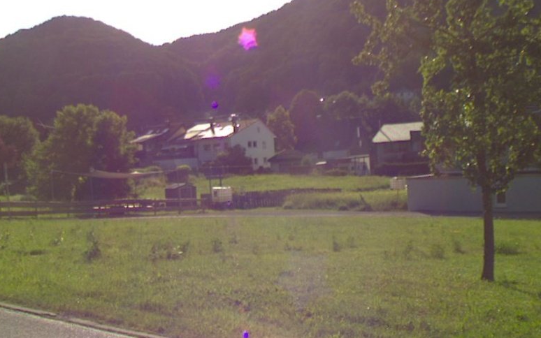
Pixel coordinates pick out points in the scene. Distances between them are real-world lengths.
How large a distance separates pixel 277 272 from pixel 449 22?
5.17m

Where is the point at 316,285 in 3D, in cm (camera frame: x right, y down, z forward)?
(68, 172, 1070)

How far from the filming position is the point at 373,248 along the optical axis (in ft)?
64.2

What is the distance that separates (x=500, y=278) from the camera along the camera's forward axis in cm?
1233

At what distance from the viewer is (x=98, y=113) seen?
212 feet

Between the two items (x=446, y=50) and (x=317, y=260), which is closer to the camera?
(x=446, y=50)

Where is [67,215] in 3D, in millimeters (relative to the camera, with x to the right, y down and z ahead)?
(-11220, 2475, 37702)

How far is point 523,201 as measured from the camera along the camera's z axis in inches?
1476

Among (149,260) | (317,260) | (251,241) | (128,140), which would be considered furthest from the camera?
(128,140)

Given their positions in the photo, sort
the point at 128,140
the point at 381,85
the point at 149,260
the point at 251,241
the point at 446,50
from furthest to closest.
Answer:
the point at 128,140
the point at 251,241
the point at 149,260
the point at 446,50
the point at 381,85

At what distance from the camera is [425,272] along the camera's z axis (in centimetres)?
1296

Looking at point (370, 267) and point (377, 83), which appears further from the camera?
point (370, 267)

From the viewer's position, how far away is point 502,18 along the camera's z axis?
11.9 meters

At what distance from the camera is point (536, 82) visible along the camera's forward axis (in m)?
10.6

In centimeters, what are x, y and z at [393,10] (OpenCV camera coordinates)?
(197, -250, 1147)

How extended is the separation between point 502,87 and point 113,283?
644 centimetres

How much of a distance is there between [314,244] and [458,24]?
9.99 m

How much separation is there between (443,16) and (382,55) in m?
1.24

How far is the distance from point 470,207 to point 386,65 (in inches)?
1150

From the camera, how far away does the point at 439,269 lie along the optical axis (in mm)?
13994

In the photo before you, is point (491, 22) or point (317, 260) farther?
point (317, 260)

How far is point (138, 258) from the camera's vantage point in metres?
14.5

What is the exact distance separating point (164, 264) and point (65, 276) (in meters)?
2.81
